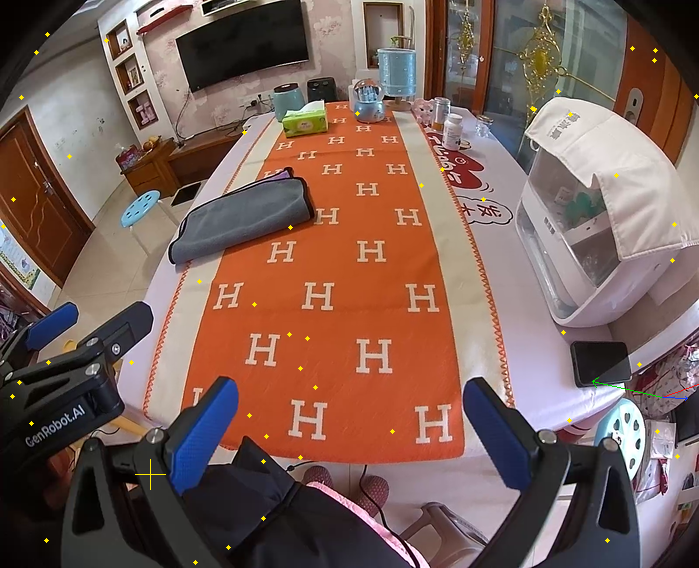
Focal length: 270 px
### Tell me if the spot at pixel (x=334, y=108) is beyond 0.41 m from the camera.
Yes

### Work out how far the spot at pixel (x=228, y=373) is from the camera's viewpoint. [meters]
0.33 m

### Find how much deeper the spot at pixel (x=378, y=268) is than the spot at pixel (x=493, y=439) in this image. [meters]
0.33 m

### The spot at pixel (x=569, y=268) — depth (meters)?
0.26 m

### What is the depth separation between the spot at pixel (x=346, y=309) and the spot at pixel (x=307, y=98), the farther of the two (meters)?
1.43 m

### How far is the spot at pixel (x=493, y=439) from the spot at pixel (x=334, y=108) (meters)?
1.11 m

